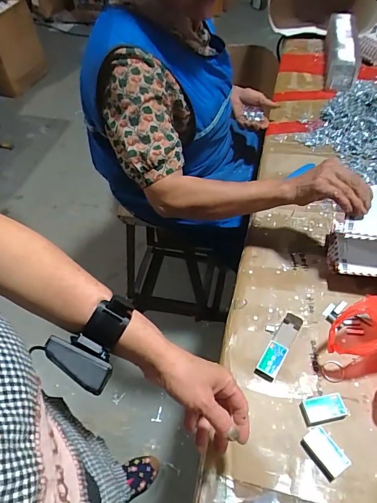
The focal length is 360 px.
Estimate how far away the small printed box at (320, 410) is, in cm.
47.8
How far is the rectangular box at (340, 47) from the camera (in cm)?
102.8
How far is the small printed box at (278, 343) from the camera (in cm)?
53.5
